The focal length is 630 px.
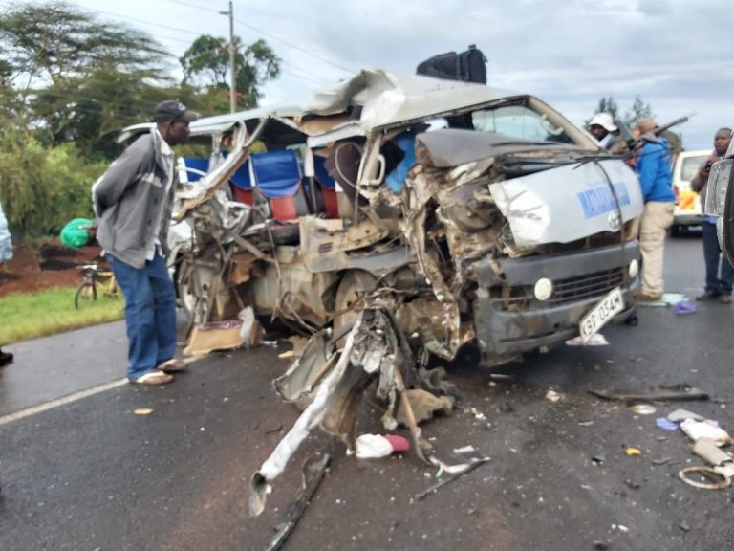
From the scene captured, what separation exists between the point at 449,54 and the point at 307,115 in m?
1.91

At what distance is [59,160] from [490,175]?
17.9 m

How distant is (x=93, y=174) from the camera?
20.0 m

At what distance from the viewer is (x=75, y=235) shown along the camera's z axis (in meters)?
6.98

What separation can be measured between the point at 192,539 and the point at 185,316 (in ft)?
17.2

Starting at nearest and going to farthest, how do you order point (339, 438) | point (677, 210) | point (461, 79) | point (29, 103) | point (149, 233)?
point (339, 438)
point (149, 233)
point (461, 79)
point (677, 210)
point (29, 103)

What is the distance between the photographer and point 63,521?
3039mm

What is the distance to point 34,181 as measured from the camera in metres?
16.8

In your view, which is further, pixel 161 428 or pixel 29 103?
pixel 29 103

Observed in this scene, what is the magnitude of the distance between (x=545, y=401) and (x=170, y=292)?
3160 mm

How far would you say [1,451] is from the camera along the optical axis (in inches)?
154

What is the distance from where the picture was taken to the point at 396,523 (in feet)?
9.35

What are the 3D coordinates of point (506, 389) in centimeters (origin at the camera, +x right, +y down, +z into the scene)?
(98, 80, 444)

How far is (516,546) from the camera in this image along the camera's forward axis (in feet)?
8.61

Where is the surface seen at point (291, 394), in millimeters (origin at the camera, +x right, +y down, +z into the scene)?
(-506, 792, 4203)

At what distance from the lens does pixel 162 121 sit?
5.15 m

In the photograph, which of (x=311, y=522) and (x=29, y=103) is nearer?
(x=311, y=522)

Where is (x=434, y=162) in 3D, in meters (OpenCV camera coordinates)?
(0.45, -0.76, 4.26)

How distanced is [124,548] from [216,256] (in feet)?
11.8

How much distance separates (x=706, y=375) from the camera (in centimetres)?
458

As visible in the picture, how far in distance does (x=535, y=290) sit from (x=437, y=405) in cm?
98

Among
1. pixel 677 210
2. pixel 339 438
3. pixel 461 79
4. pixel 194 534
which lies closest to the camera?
pixel 194 534

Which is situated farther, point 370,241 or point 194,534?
point 370,241
